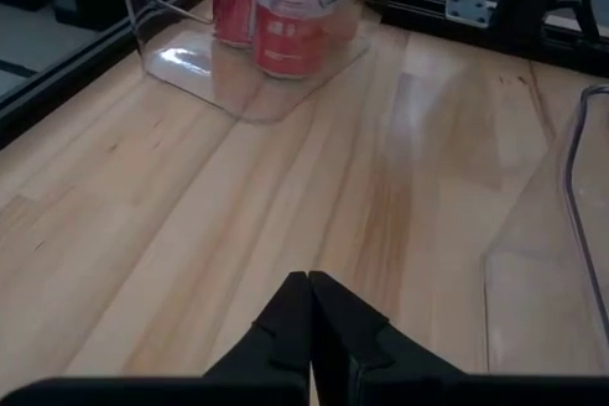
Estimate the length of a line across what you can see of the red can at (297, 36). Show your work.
True size ≈ 7.0 cm
Endpoints: (253, 32), (326, 39)
Size in the image = √((326 - 253)² + (39 - 32)²) = 73 px
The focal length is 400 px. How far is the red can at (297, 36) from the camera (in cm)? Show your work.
Depth = focal length × true size / size in the image = 400 × 7.0 / 73 = 38.4 cm
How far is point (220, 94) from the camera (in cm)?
34.8
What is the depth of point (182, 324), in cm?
20.4
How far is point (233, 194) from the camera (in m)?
0.269
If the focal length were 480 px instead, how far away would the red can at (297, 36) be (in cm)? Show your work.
Depth = focal length × true size / size in the image = 480 × 7.0 / 73 = 46.0 cm
